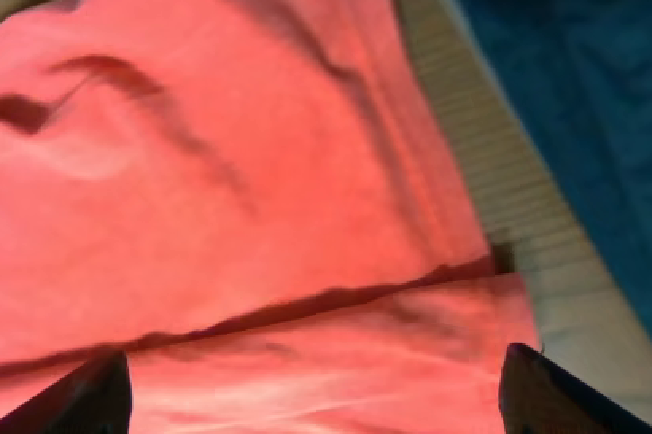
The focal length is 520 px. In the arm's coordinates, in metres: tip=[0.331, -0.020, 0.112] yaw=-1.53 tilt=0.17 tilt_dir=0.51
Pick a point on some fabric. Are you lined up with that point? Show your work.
Fabric: at (159, 180)
Going straight down, the gripper lands at: (336, 201)
Offset right in the image ≈ -0.075 m
Offset up in the image ≈ 0.007 m
Image right, in the arm's axes = (cos(yaw), sin(yaw)) = (cos(-1.53), sin(-1.53)) = (0.041, -0.999)
Image up, in the arm's axes = (-sin(yaw), cos(yaw)) = (0.999, 0.041)
Move = offset right × image right + offset up × image up = -0.075 × (0.041, -0.999) + 0.007 × (0.999, 0.041) = (0.004, 0.075) m
Target = tip + move = (0.331, -0.020) + (0.004, 0.075) = (0.335, 0.055) m
Distance to move = √(0.004² + 0.075²) = 0.075 m
Lined up (within 0.02 m)? 0.075 ≥ 0.02, so no
